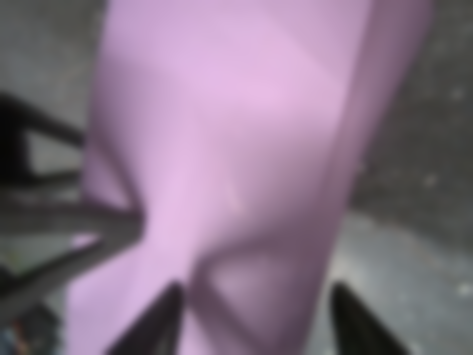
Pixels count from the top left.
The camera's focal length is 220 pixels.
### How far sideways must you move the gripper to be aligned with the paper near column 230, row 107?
0.3 inches left

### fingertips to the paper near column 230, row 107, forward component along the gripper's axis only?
0.6 inches

